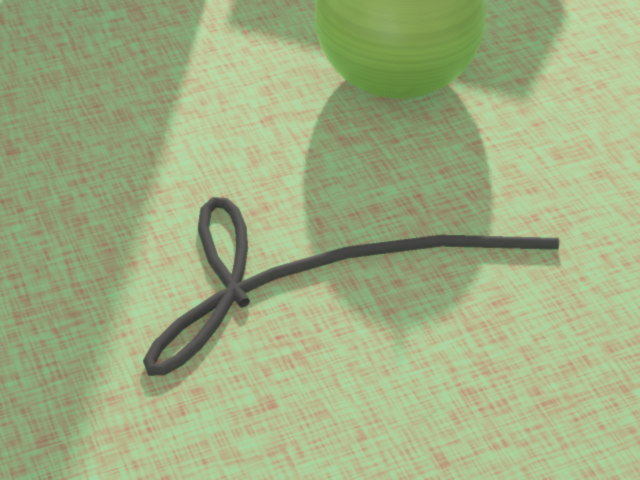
Q1. Estimate how far from the lens pixel (x=134, y=58) is.
A1. 66.1 centimetres

Q2. What's the straight distance from pixel (x=462, y=4) over to pixel (x=445, y=29)?
A2. 1.3 centimetres

Q3. Does the camera see pixel (x=207, y=354) at a greater distance than pixel (x=476, y=2)?
A3. No

Q4. Tell me the distance from the camera to pixel (x=418, y=94).
A4. 62.4 centimetres

Q5. Tell me the distance from the viewpoint to pixel (x=454, y=36).
A5. 60.5 centimetres

Q6. How far is pixel (x=445, y=29) from me, looking through this camera?
A6. 60.1 centimetres

Q7. Distance of pixel (x=462, y=4) from the lens?
A7. 60.4 centimetres

